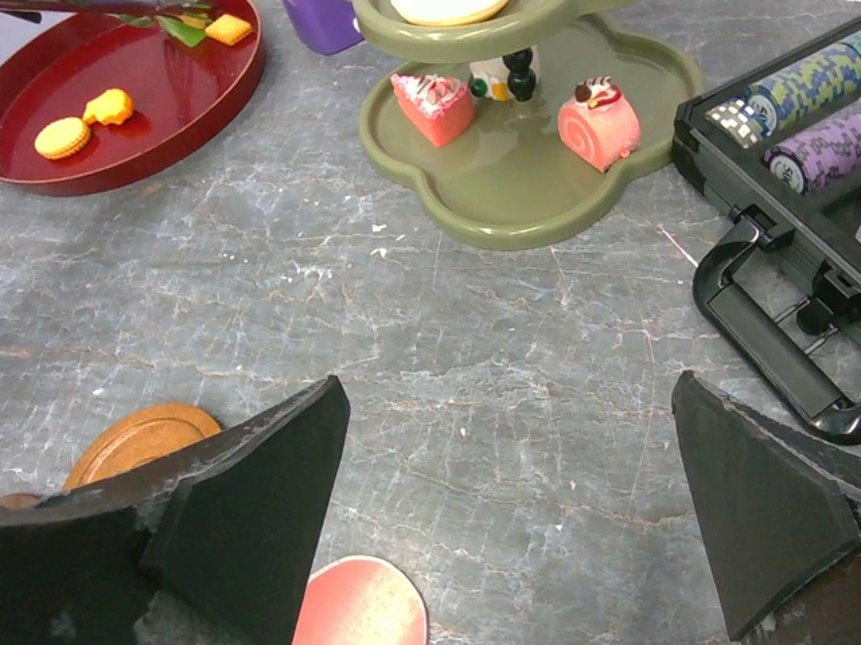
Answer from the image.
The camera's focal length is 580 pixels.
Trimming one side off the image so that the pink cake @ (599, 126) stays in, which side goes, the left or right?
Left.
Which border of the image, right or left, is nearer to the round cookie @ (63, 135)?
Left.
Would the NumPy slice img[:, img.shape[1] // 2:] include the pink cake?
Yes.
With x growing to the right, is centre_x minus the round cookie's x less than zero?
No.
